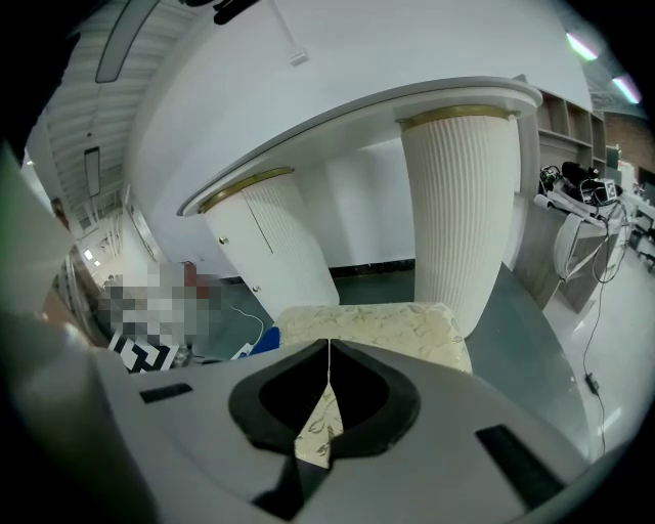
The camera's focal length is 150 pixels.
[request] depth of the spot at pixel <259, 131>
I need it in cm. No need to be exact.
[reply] 24 cm.
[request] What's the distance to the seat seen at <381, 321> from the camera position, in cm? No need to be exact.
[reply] I'd say 23 cm.
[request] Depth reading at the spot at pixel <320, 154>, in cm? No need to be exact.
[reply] The spot at pixel <320, 154> sits about 48 cm away.
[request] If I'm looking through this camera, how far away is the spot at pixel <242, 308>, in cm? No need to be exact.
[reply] Estimated at 112 cm.
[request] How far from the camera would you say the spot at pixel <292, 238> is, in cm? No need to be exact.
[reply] About 54 cm from the camera.
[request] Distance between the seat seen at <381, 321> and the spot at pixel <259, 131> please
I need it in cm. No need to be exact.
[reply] Around 41 cm.
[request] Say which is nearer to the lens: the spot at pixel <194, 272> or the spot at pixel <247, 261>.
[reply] Looks like the spot at pixel <247, 261>.
